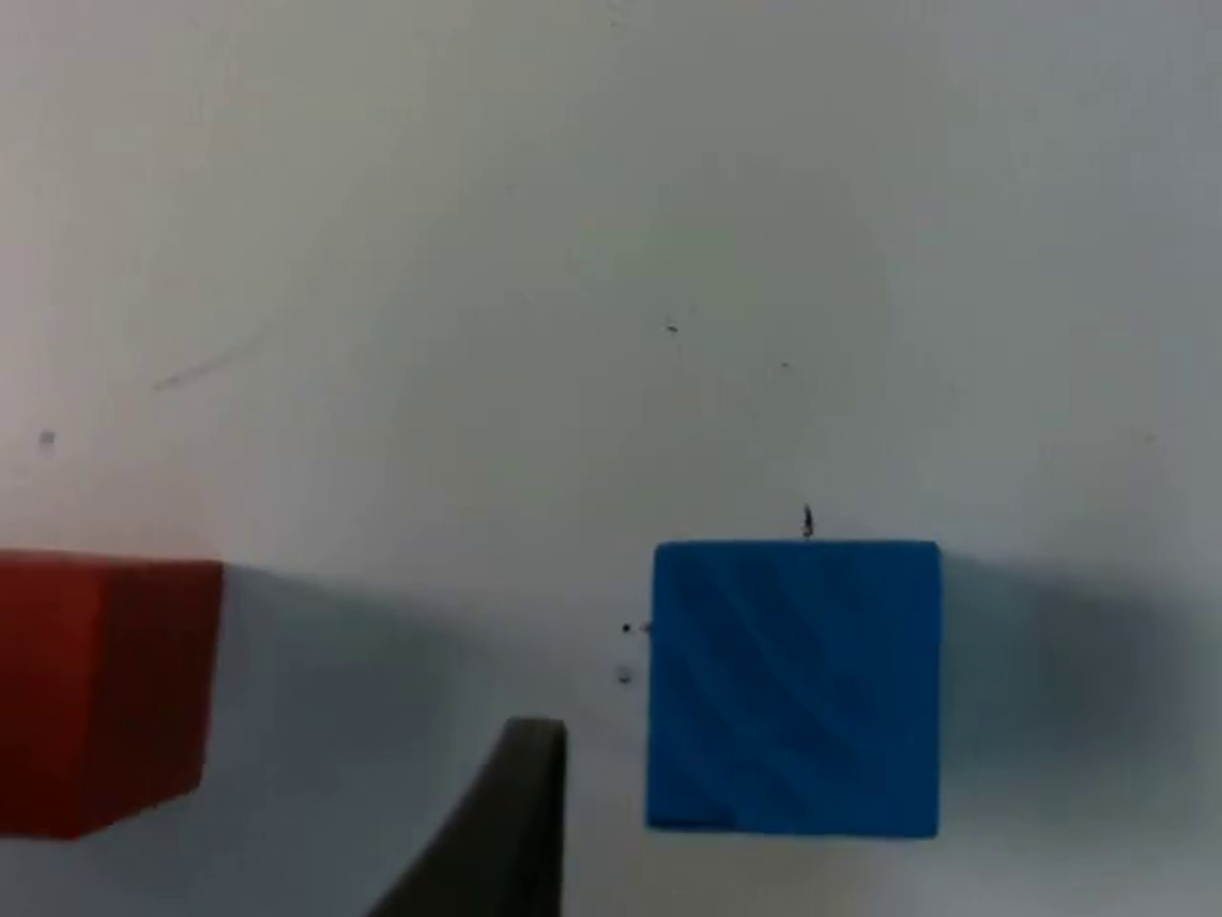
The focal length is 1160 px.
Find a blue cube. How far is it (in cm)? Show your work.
Pixel: (795, 648)
Edges: (792, 833), (796, 540)
Apparent span = sqrt((796 - 792)^2 + (833 - 540)^2) = 293 px
Real span ≈ 5.0 cm
Depth = focal length * real span / apparent span = 1160 * 5.0 / 293 = 19.8 cm
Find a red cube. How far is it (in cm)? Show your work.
Pixel: (107, 639)
Edges: (100, 826), (112, 559)
Apparent span = sqrt((112 - 100)^2 + (826 - 559)^2) = 267 px
Real span ≈ 5.1 cm
Depth = focal length * real span / apparent span = 1160 * 5.1 / 267 = 22.2 cm
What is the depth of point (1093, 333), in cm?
25.7
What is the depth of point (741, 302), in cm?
26.7
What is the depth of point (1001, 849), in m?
0.25
